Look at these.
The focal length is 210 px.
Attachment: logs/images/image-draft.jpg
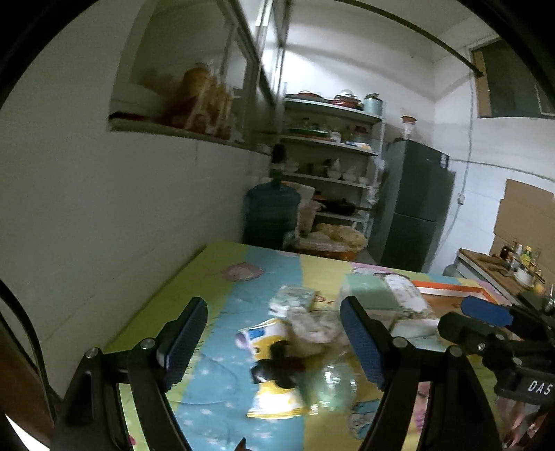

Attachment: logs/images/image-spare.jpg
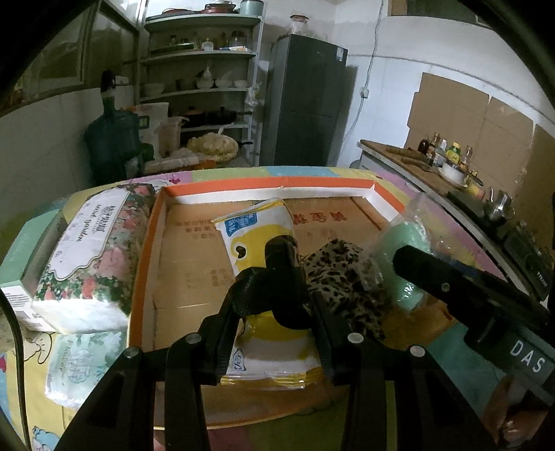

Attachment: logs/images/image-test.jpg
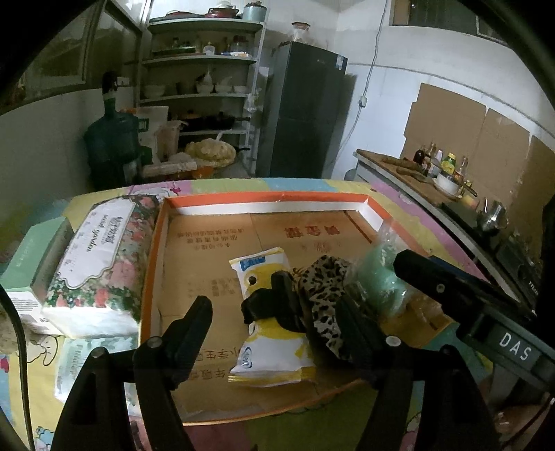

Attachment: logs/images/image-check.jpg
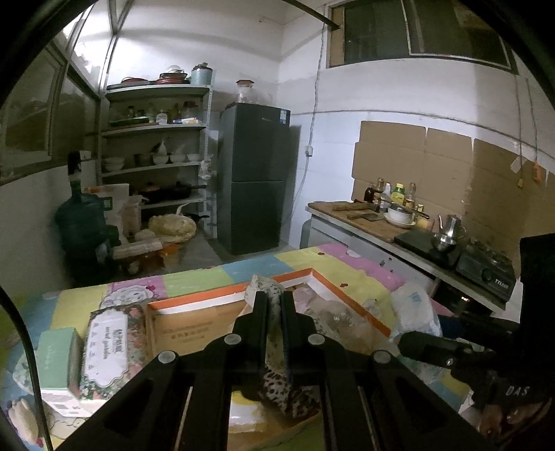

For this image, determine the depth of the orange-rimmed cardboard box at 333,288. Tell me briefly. Estimated at 35.4 centimetres.
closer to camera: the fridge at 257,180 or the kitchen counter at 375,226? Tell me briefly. The nearer one is the kitchen counter.
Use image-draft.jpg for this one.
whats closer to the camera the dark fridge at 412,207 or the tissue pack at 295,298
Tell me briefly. The tissue pack, I think.
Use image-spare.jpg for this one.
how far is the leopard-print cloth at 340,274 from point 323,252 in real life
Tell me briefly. Roughly 3.6 centimetres in a straight line.
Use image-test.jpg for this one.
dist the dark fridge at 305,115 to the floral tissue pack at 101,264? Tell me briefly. About 193.8 centimetres.
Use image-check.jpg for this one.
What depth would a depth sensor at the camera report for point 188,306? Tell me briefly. Its depth is about 29.7 centimetres.
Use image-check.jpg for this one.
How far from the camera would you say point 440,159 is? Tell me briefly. About 95.0 centimetres.
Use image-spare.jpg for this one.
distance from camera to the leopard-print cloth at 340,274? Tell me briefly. Around 14.7 centimetres.
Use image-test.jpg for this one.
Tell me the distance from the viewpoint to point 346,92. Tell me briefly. The camera is 164.9 centimetres from point 346,92.
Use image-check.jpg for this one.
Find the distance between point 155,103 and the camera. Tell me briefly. Around 151.4 centimetres.
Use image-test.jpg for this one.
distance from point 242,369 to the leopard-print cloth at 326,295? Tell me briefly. Roughly 8.3 centimetres in a straight line.
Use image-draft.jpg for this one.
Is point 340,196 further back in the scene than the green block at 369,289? yes
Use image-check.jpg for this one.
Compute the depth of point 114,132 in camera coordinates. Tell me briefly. About 119.9 centimetres from the camera.
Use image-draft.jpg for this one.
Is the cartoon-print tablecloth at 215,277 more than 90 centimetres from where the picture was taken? no
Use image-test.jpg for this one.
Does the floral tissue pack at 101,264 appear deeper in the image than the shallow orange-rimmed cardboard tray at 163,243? no
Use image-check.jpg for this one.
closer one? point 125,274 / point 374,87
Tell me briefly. Point 125,274, by the look of it.
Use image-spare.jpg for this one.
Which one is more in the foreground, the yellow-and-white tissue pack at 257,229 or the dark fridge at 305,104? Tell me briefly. The yellow-and-white tissue pack, I think.
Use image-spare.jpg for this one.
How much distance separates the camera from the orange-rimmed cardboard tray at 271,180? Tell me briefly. It's roughly 25.2 centimetres from the lens.
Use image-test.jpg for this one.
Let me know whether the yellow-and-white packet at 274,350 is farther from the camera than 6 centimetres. yes
